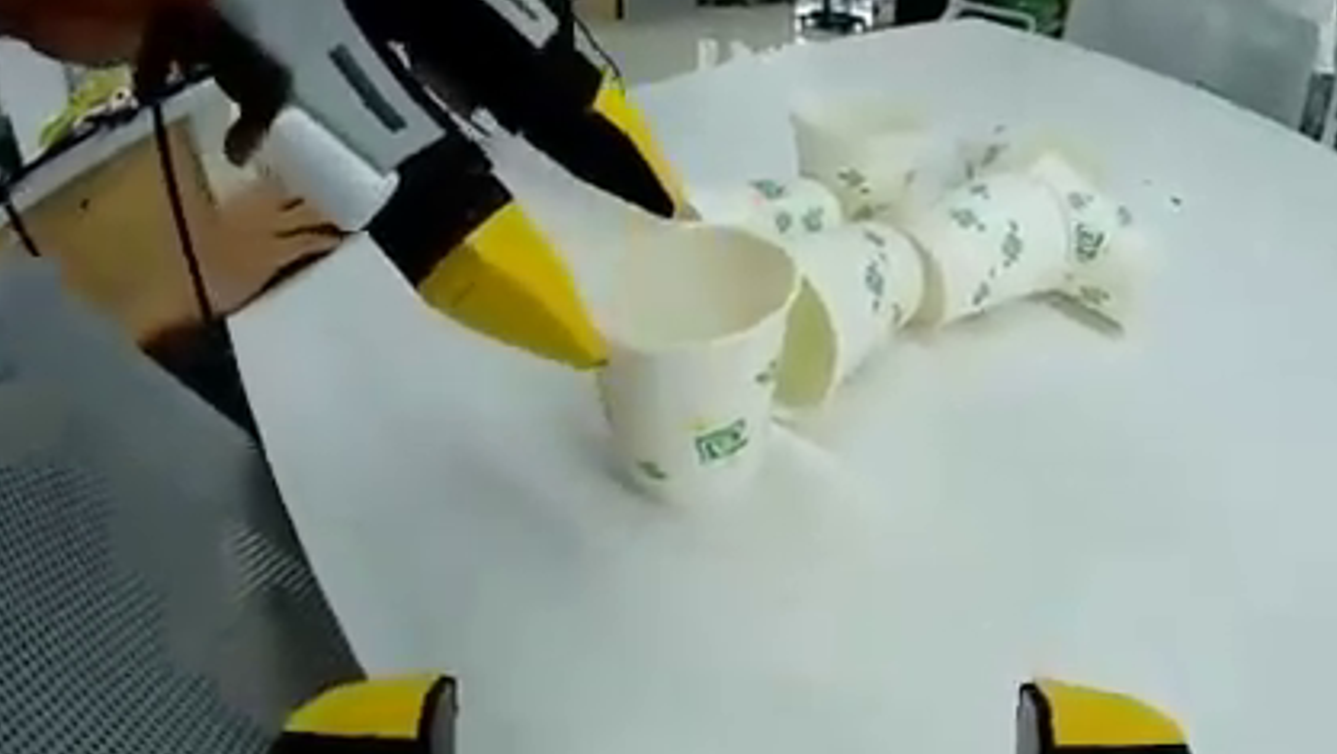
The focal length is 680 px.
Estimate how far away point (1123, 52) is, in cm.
90.5
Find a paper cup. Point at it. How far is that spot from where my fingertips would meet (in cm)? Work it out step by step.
Where the fingertips would meet: at (787, 639), depth ≈ 12.8 cm
Paper cup: at (703, 293), depth ≈ 23.9 cm
Forward = object depth − fingertip depth = 23.9 − 12.8 = 11.1 cm
Right of the fingertips ≈ -2.1 cm
Down from the fingertips ≈ -8.0 cm
Distance = √(forward² + right² + down²) = √(11.1² + (-2.1)² + (-8.0)²) = 13.8 cm
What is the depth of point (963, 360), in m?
0.309
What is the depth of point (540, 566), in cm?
22.5
